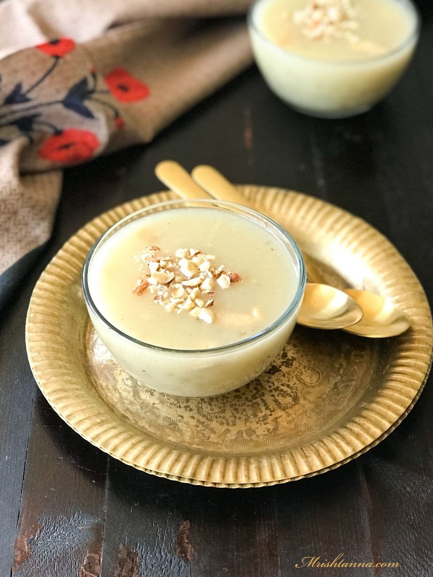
Query: Judging by the image, how wide do you think the glass bowl of kheer at pixel (193, 294) is, in mm? A rough figure will do. Just the number.
Result: 101
Query: Judging by the image, how wide do you think the gold spoon at pixel (368, 302) is, in mm? A rough figure will do. Just the number.
Result: 32
Query: How far away from the viewer does the gold spoon at pixel (368, 302) sit, in mm? A rough figure will do. Just the number.
Result: 486
